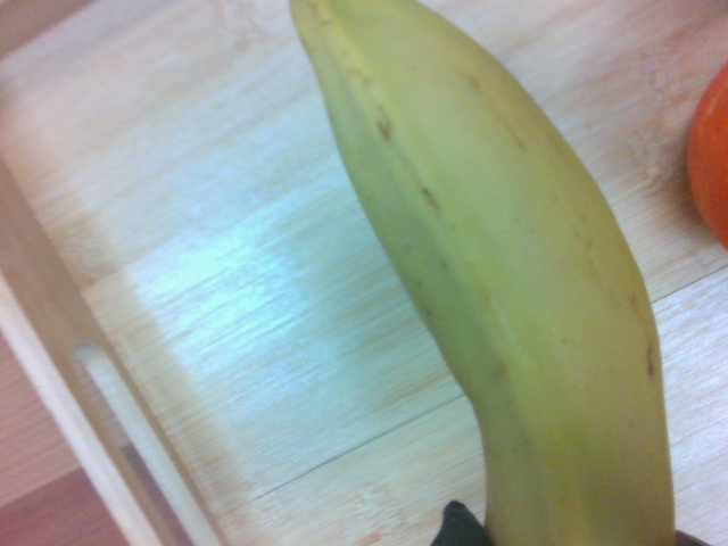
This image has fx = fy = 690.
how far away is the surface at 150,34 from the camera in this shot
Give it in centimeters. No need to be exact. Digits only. 21
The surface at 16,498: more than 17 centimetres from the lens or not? yes
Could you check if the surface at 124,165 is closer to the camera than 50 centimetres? yes
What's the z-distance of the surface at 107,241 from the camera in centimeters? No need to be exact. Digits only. 22
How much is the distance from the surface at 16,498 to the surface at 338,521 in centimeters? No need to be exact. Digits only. 11
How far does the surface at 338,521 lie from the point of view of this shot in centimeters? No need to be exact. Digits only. 23
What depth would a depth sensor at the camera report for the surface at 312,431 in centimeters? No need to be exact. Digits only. 22
